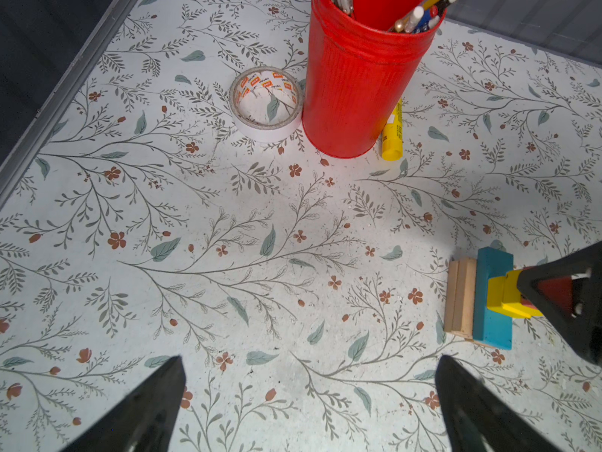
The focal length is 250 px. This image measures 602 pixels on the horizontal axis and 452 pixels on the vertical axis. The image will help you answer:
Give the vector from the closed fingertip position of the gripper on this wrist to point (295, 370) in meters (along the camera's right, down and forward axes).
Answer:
(-0.008, 0.084, 0.160)

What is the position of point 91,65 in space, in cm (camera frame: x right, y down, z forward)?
(-27.2, -19.6, 34.2)

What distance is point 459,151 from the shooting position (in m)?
0.34

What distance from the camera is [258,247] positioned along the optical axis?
0.29m

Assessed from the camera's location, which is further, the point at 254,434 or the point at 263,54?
the point at 263,54

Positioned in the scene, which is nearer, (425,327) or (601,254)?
(601,254)

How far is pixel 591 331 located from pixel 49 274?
1.432ft

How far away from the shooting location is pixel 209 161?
1.027 ft

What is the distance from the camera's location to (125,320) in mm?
258

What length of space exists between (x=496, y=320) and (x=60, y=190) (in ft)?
1.55

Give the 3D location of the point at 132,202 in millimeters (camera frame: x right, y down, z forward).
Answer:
(-189, -25, 292)

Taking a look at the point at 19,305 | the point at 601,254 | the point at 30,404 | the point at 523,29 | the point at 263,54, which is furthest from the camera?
the point at 523,29

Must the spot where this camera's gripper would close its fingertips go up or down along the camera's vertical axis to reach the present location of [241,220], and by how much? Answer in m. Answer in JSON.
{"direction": "up", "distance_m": 0.056}

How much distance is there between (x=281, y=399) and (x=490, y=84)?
1.636 feet

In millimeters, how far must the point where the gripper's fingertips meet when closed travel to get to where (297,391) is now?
185

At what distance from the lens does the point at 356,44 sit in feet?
0.64

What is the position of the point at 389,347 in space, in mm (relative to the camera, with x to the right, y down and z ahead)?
(95, 120, 266)

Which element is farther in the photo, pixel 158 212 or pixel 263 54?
pixel 263 54

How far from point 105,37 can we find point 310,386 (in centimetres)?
48.6

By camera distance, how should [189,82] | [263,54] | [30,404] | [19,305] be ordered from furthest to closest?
[263,54] → [189,82] → [19,305] → [30,404]

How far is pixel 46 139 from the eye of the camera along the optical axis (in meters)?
0.31

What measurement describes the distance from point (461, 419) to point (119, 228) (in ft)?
1.07

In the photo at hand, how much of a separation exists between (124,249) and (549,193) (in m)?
0.54

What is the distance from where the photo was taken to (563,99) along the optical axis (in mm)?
384

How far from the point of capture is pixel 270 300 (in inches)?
10.71

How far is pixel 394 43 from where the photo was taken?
0.616 feet

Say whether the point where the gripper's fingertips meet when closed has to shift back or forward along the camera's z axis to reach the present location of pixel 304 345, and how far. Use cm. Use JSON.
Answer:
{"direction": "forward", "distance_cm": 16.7}
